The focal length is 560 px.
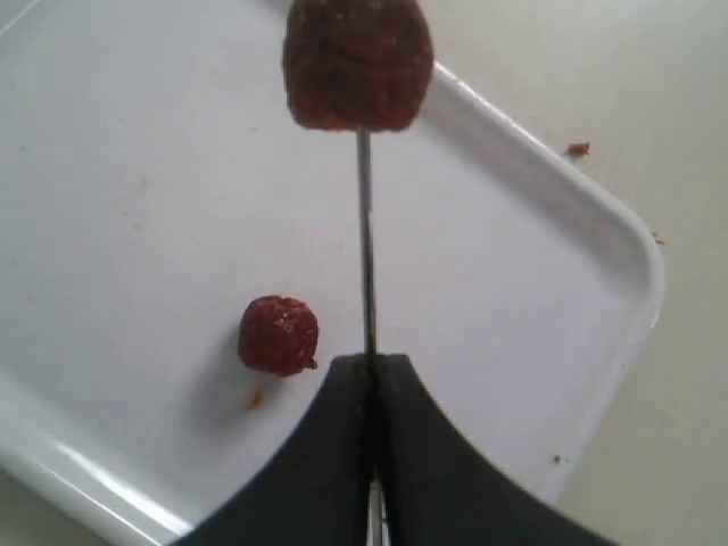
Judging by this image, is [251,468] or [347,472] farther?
[251,468]

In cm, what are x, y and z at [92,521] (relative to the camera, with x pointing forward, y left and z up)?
(17.4, 8.3, -8.4)

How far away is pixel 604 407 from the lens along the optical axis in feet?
0.702

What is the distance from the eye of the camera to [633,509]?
215mm

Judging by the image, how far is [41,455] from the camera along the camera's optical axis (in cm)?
17.5

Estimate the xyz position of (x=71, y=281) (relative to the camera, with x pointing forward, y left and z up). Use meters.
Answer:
(0.188, 0.097, -0.011)

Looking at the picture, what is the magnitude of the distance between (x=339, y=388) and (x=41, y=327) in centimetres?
13.2

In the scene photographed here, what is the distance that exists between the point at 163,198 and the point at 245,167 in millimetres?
30

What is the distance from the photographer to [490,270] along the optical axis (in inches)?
8.52

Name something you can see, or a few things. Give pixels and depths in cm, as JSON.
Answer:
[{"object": "skewer", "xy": [364, 228], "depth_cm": 20.8}, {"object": "threaded date", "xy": [358, 63], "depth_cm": 9.3}, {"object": "loose date", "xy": [279, 334], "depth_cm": 17.4}]

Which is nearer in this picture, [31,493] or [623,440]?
[31,493]

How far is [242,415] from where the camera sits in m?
0.192

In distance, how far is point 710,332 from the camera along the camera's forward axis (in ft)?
0.760

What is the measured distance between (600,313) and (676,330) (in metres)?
0.035

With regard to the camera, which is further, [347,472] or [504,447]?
[504,447]

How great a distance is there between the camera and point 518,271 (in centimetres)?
21.9

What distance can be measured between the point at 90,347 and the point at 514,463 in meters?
0.154

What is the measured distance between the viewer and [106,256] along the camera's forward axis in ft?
0.627
